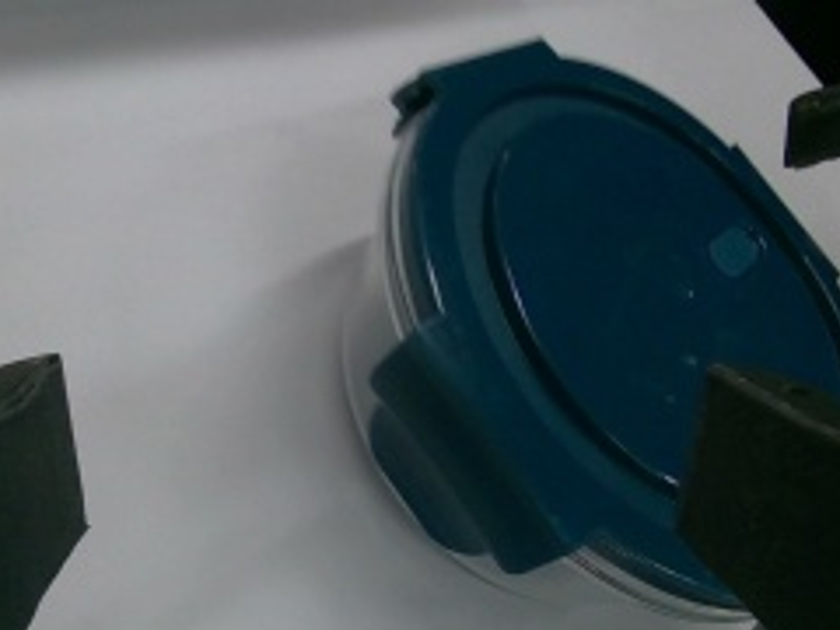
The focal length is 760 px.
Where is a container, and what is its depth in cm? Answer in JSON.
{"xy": [600, 260], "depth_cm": 17.1}
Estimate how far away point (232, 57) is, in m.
0.25
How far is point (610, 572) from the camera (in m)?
0.14
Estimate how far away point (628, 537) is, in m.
0.14
